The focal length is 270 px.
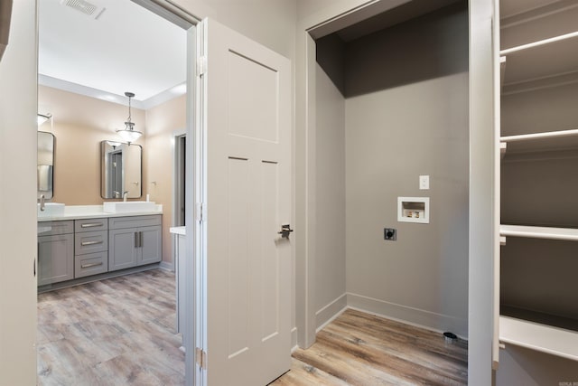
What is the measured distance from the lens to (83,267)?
358 centimetres

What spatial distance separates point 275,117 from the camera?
1767 mm

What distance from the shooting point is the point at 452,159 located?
224 cm

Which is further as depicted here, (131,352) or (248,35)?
(131,352)

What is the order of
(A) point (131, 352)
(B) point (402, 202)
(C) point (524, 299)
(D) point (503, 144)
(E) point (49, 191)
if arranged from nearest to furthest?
(D) point (503, 144), (C) point (524, 299), (A) point (131, 352), (B) point (402, 202), (E) point (49, 191)

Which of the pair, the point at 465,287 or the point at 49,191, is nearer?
the point at 465,287

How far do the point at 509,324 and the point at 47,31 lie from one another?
4.31m

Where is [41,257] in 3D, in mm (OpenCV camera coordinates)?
(-1158, 301, 1252)

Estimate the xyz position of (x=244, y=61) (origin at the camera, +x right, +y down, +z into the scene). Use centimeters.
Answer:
(-26, -77, 156)

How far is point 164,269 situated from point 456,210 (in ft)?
13.8

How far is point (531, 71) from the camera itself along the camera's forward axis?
1371 millimetres

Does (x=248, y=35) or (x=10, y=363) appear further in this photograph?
(x=248, y=35)

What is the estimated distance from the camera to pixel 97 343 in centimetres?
218

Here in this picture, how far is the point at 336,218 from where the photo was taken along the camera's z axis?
2.68 meters

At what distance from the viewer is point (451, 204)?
88.4 inches

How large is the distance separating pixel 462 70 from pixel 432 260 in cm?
161

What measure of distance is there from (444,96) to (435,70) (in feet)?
0.81

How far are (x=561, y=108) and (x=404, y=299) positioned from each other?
1825mm

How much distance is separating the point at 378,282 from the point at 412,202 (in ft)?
2.79

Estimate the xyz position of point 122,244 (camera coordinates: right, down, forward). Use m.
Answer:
(-2.48, 0.77, 3.98)

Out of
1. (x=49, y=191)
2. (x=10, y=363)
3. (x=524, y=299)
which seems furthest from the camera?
(x=49, y=191)

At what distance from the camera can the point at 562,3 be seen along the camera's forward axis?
1.35 meters

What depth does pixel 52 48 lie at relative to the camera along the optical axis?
9.69 ft
